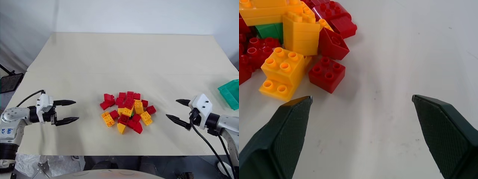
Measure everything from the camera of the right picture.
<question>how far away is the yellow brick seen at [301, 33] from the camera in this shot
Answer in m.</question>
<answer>The depth is 0.137 m.</answer>
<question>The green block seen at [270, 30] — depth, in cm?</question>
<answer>Looks like 14.4 cm.</answer>
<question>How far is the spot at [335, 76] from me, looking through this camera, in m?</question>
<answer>0.149 m from the camera.</answer>
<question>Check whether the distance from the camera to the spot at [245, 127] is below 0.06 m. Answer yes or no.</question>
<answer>no</answer>
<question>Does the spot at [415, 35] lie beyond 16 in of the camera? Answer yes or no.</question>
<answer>no</answer>
